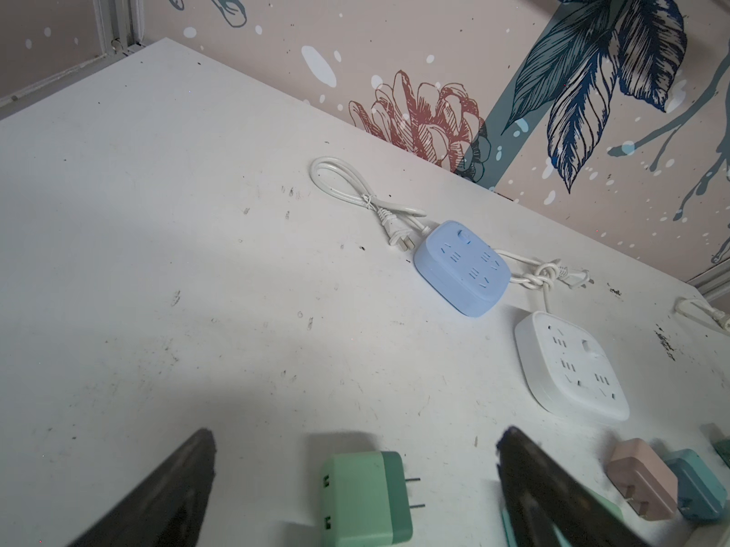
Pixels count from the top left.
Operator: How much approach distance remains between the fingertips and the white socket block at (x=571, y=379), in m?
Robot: approx. 0.148 m
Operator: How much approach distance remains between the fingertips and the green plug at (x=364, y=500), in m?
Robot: approx. 0.034 m
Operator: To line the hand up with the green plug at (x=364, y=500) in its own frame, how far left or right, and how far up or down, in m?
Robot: right 0.006 m; down 0.092 m
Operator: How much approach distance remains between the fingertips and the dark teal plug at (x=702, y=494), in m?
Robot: approx. 0.092 m
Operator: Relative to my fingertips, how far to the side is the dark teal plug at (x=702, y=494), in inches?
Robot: right 12.1 in
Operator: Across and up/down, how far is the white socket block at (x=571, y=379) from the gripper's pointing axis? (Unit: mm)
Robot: right 204 mm; down 128 mm
